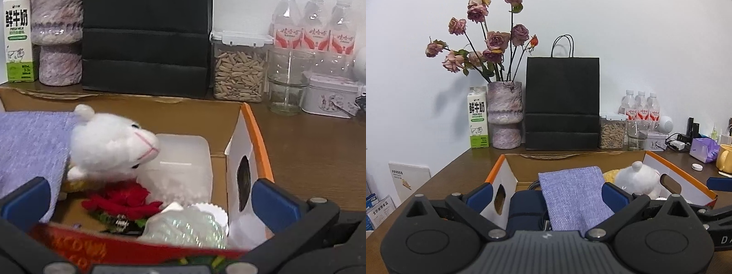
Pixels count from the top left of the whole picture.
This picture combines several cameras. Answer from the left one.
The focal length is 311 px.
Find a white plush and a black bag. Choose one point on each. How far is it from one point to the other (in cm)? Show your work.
White plush: at (110, 143), depth: about 20.1 cm
Black bag: at (147, 15), depth: about 57.2 cm
Offset in the image plane: about 19.9 cm
Depth offset = 57.2 - 20.1 = 37.1 cm
Distance = sqrt(offset in the image plane^2 + depth offset^2) = sqrt(19.9^2 + 37.1^2) = 42.1 cm
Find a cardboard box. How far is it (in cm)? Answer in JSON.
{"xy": [256, 135], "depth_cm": 25.3}
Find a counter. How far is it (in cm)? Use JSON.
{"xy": [339, 160], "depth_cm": 35.1}
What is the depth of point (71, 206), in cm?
25.7
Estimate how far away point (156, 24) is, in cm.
57.2
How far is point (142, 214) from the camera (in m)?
0.217
